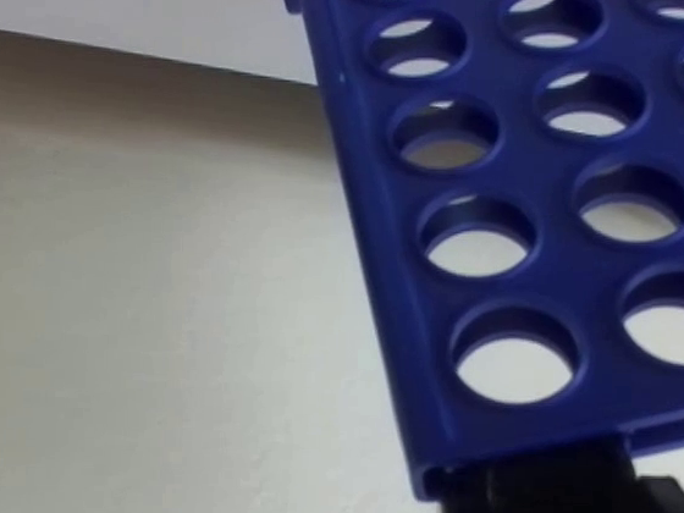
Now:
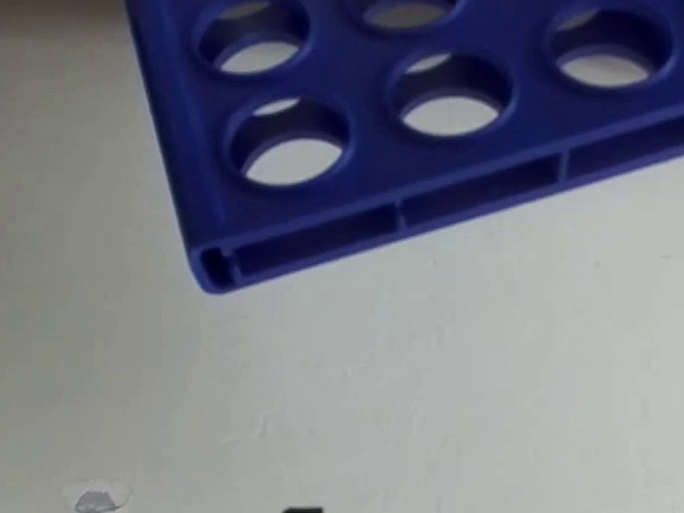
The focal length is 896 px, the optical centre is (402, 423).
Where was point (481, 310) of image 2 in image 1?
hidden
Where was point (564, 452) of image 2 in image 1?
out of view
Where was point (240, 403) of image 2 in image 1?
out of view
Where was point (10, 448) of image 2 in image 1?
out of view
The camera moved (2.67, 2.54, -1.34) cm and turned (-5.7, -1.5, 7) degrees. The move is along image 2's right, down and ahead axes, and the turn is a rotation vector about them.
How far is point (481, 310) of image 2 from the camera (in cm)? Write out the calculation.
Match in image 1: hidden, so can't triangulate
Estimated depth ~ 38.8 cm
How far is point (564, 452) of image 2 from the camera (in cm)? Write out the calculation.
Match in image 1: out of view, so can't triangulate
Estimated depth ~ 36.6 cm
